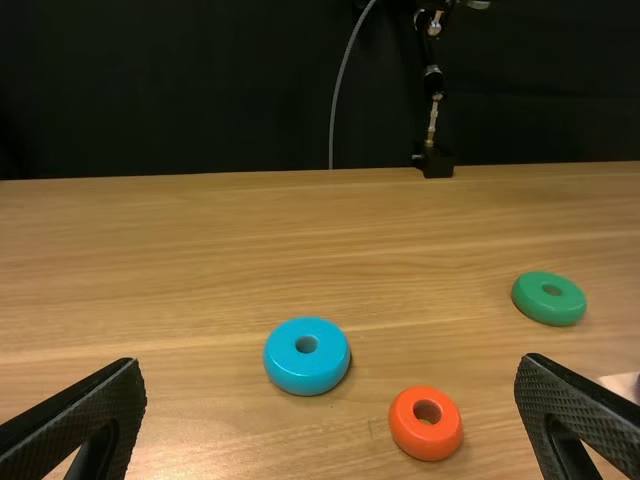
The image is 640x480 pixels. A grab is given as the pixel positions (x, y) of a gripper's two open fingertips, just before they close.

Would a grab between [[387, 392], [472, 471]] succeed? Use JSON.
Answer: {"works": true}

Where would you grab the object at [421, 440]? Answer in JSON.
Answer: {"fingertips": [[372, 410], [478, 453]]}

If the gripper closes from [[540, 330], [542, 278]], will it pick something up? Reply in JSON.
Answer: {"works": true}

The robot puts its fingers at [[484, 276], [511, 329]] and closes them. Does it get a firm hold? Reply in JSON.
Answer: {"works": false, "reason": "misses"}

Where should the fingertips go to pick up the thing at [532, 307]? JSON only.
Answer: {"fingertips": [[500, 286], [596, 323]]}

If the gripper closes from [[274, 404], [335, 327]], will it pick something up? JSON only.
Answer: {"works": true}

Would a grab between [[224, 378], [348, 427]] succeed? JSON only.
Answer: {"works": false, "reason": "slips"}

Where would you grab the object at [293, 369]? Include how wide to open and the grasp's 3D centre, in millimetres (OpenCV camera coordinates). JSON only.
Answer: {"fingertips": [[250, 361], [363, 361]], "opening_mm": 81, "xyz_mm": [-12, 89, 281]}

